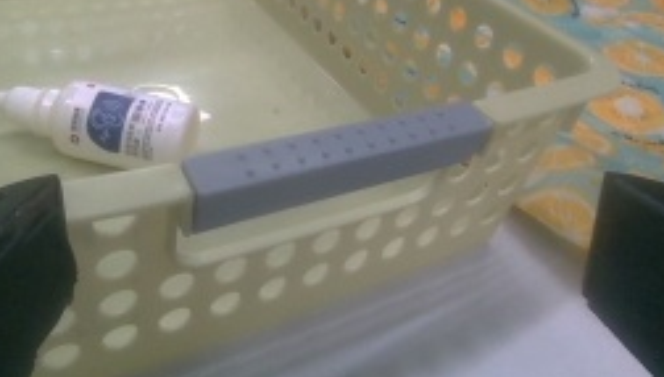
Locate the small white bottle and estimate the distance from the camera (centimeters). 109,122, 21 centimeters
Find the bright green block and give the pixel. I don't see a bright green block.
What's the depth of the yellow basket seen at 399,54 in this frame, in centimeters? approximately 26 centimeters
Please give distance of point 185,275 from point 135,46. I need it in centimeters. approximately 20 centimeters
